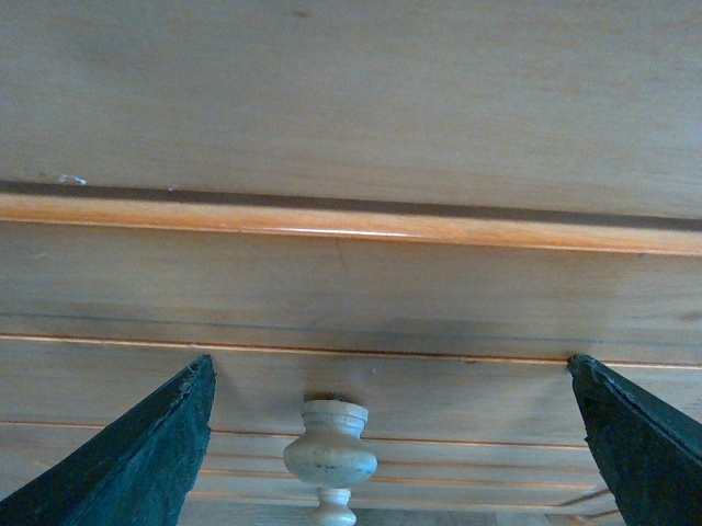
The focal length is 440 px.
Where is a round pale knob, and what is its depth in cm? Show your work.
Location: (330, 447)
Edge pixels: (288, 445), (368, 477)
Apparent span = sqrt((368 - 288)**2 + (477 - 445)**2) = 86 px
Physical span ~ 2.2 cm
Depth = focal length * physical span / apparent span = 440 * 2.2 / 86 = 11.3 cm
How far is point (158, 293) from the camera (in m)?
0.080
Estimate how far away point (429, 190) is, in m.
0.061
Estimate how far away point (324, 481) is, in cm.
11.1
